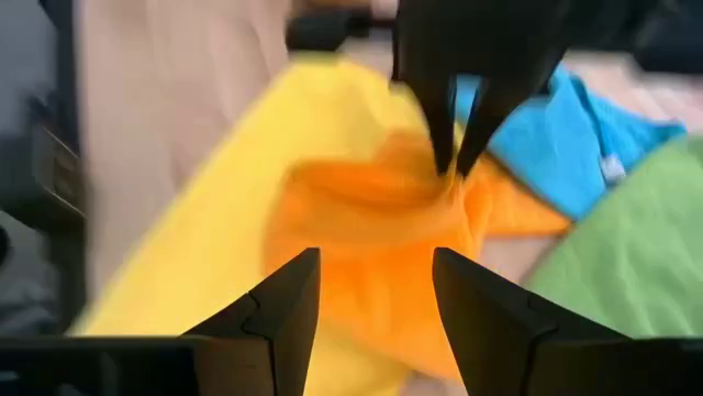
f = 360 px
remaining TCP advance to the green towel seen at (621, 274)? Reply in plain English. That'd be 0.153 meters.
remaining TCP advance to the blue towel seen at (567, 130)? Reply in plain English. That'd be 0.239 meters.
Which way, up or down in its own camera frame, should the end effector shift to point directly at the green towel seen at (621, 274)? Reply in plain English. Down, in the camera frame.
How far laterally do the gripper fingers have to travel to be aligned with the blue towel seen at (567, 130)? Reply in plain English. Best guess: 0.189 meters to the right.
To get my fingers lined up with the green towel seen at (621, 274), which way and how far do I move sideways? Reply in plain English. Something like 0.207 meters to the right.
